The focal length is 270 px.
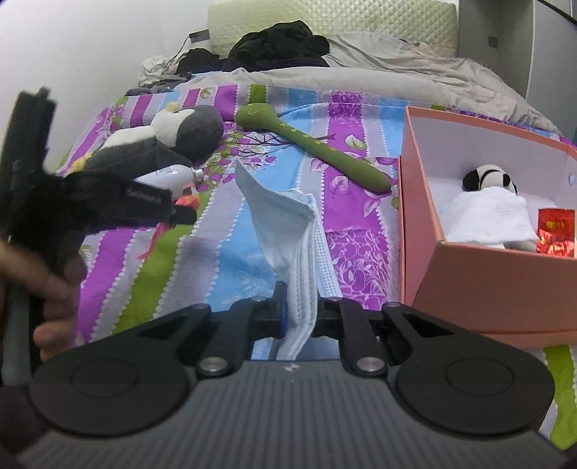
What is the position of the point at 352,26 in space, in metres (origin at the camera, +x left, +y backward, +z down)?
(-0.415, -1.440, -1.361)

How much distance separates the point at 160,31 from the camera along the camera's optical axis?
153.4 cm

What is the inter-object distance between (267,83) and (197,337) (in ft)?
2.340

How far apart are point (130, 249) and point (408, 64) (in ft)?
3.410

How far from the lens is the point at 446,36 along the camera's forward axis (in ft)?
4.308

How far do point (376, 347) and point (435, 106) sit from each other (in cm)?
68.7

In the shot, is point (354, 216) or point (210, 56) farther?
point (210, 56)

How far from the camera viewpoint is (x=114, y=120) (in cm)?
74.5

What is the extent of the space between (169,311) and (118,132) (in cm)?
39.0

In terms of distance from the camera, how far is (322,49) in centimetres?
93.8

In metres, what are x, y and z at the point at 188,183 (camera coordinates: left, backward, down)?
(0.171, -0.417, -0.069)

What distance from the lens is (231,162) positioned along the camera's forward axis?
1.581 feet

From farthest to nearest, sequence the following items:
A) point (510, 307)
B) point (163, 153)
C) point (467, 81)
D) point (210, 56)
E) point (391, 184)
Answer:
point (210, 56), point (467, 81), point (163, 153), point (391, 184), point (510, 307)

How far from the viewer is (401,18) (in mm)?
1317

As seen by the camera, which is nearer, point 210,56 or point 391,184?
point 391,184

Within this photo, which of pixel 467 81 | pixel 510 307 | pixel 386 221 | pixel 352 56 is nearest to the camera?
pixel 510 307

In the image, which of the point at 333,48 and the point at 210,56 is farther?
the point at 210,56

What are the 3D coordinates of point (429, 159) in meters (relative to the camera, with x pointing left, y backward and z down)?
(-0.217, -0.377, -0.103)

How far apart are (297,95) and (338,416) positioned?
70.1 cm

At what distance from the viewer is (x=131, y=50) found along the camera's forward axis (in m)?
1.308

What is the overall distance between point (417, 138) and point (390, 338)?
360 mm

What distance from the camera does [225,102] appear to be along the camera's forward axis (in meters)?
0.658

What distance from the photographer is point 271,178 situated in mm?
427
